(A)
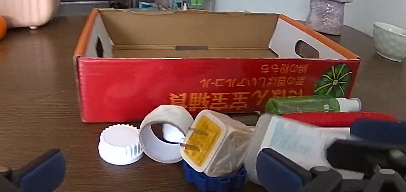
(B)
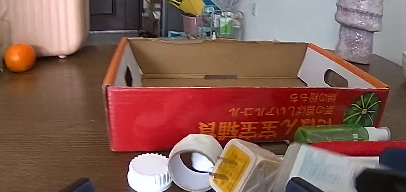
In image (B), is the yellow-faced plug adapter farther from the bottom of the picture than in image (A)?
No.
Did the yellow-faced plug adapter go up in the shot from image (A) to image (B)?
No.
